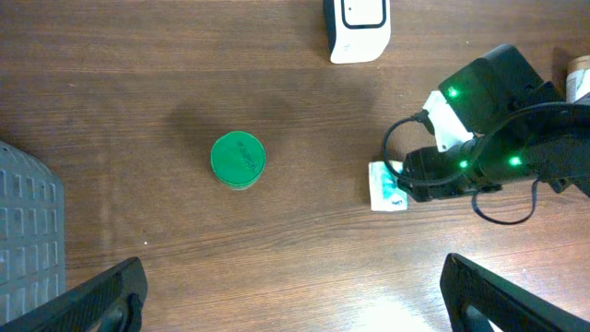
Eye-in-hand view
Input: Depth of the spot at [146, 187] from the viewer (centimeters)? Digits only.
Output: 41.3
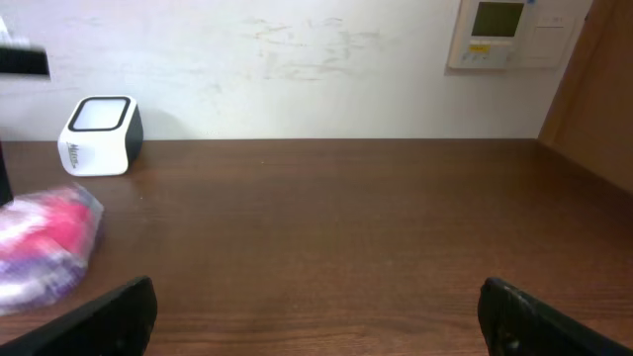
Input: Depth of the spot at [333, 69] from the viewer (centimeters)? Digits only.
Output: 57.5
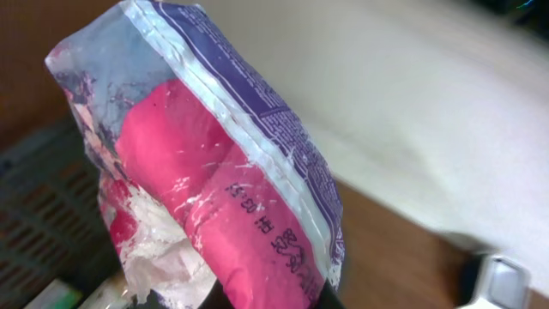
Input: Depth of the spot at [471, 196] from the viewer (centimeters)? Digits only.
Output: 32.2
